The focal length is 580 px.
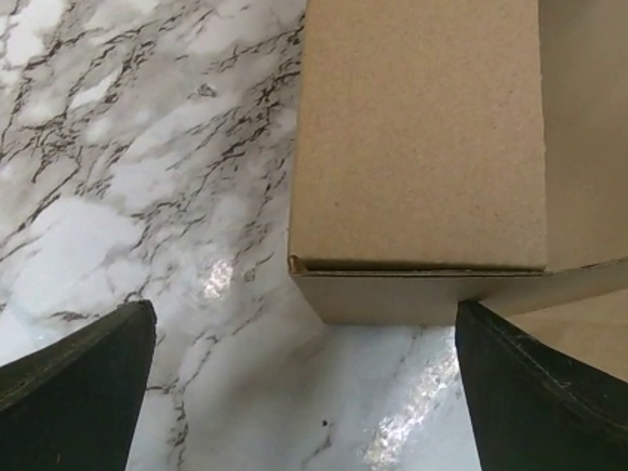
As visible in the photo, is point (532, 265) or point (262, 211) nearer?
point (532, 265)

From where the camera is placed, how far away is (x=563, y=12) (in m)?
0.261

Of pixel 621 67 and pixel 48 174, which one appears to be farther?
pixel 621 67

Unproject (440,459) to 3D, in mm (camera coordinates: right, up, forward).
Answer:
(43, -76, 193)

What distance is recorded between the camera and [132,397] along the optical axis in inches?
5.30

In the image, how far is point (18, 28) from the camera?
0.204 metres

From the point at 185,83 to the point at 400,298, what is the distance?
0.121 metres

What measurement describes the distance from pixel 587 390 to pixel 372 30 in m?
0.076

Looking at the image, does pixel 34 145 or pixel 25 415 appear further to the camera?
pixel 34 145

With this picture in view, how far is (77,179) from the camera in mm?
194

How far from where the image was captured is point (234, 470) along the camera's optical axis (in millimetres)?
179

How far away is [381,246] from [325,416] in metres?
0.103

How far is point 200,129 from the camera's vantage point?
0.208 metres

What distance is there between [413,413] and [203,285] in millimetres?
83

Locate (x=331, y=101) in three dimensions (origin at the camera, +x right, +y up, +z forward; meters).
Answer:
(0.003, 0.025, 0.111)

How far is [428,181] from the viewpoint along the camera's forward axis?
0.107 meters

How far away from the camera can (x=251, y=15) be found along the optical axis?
226mm

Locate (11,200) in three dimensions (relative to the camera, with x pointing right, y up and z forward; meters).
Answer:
(-0.097, 0.011, 0.187)

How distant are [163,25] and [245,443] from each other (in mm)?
151

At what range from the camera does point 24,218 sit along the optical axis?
0.612ft

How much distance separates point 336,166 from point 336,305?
0.174 feet

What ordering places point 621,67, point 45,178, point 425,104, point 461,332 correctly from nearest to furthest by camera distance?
1. point 425,104
2. point 461,332
3. point 45,178
4. point 621,67

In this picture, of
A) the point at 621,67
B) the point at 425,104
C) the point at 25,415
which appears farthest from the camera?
the point at 621,67
